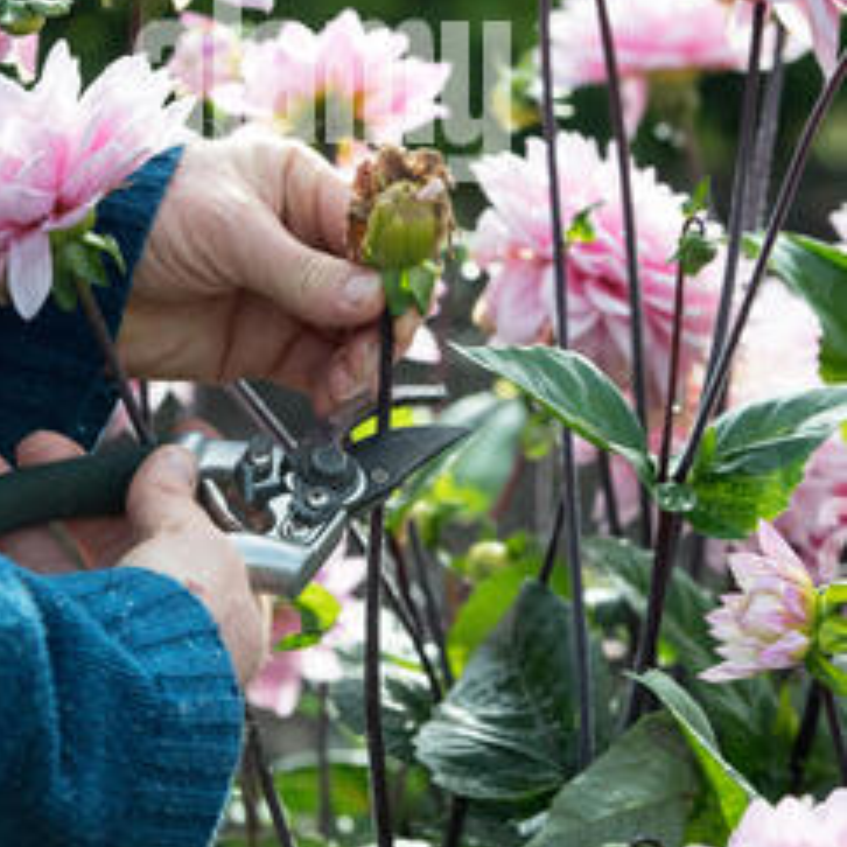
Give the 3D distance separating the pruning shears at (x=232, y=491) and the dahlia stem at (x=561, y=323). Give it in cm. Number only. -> 16
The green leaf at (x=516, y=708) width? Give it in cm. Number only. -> 6
